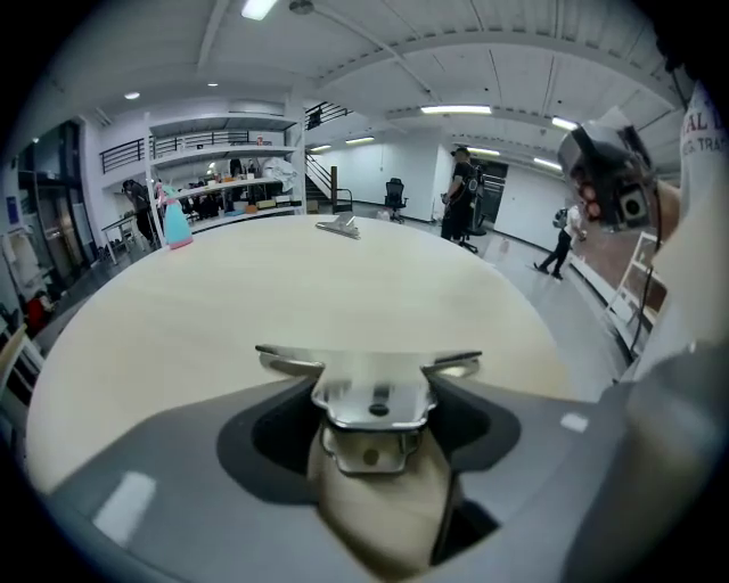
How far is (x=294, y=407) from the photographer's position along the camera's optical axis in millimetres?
76

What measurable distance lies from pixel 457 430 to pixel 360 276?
21.4 cm

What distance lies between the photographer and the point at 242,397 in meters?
0.065

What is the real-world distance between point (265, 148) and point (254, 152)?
15.2 centimetres

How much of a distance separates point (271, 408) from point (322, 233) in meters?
0.419

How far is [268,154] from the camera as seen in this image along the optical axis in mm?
1699

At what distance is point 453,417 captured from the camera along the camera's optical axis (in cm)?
7.5

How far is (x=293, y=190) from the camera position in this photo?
2098 mm

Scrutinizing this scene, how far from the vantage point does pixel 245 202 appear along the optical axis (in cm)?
174.3

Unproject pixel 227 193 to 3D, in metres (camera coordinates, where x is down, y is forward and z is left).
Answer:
(-1.260, 1.644, 1.751)

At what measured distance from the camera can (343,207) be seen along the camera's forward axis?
126.54 inches

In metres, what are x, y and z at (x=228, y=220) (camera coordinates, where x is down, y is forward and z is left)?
(-0.828, 1.578, 1.574)

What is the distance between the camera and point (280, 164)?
67.69 inches

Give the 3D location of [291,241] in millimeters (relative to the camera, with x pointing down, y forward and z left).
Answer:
(-116, 368, 171)

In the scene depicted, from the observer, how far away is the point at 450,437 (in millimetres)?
75
